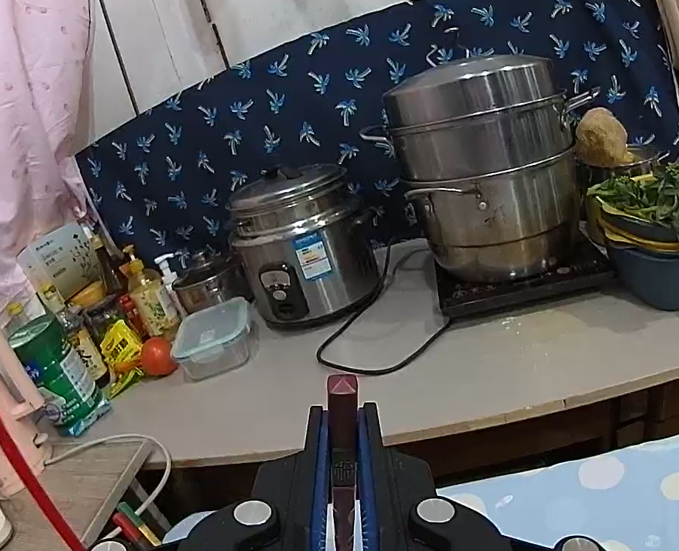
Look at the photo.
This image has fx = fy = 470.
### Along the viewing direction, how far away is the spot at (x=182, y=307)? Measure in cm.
About 102.7 centimeters from the camera.

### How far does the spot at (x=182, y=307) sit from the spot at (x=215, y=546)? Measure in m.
That's roughly 1.023 meters.

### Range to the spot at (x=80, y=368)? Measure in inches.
Roughly 29.2 inches from the viewpoint.

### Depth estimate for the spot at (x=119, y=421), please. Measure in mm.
Around 732 millimeters.

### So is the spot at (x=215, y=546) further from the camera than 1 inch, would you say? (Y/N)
Y.

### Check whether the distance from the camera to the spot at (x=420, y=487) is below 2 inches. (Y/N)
N.

